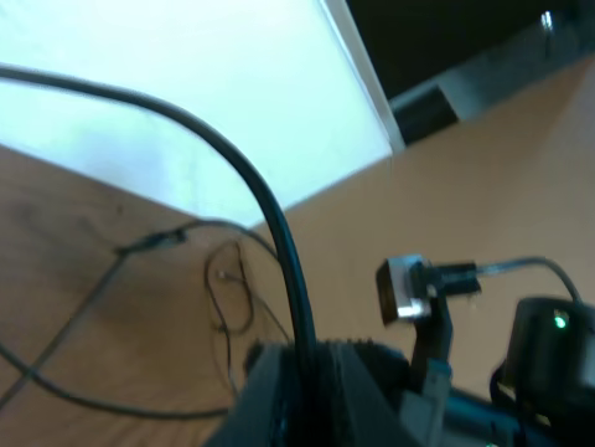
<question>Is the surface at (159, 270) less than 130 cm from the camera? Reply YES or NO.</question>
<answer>YES</answer>
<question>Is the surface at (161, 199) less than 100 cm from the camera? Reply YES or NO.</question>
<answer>YES</answer>
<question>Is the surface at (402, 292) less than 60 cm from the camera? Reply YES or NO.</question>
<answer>YES</answer>
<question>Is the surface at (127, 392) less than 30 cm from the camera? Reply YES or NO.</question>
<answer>NO</answer>
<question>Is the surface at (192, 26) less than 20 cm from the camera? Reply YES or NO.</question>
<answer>NO</answer>
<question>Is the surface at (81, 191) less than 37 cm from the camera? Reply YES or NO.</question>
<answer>NO</answer>
